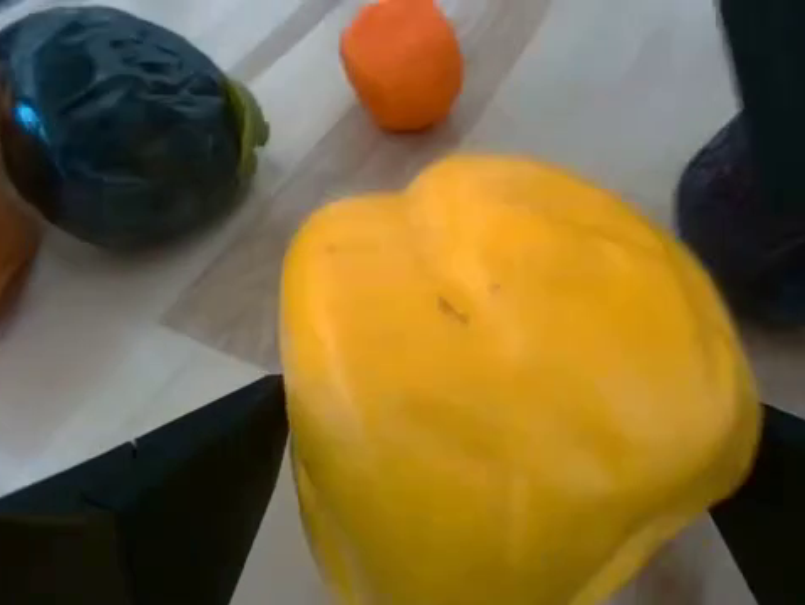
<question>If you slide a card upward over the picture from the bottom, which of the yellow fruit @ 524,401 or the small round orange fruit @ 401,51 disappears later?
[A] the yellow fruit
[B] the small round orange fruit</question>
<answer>B</answer>
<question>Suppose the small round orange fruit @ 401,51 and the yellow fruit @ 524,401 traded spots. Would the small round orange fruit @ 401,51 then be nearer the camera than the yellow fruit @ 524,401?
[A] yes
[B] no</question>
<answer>A</answer>
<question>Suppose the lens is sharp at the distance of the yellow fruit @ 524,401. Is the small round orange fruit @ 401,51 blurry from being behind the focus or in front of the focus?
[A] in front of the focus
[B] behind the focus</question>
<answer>B</answer>
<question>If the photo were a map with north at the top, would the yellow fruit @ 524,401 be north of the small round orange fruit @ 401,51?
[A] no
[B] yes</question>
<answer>A</answer>
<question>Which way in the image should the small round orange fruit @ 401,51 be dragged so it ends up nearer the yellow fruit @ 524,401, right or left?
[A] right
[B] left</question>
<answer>A</answer>
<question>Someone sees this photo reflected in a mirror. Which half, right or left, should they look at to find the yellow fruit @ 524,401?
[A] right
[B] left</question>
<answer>B</answer>
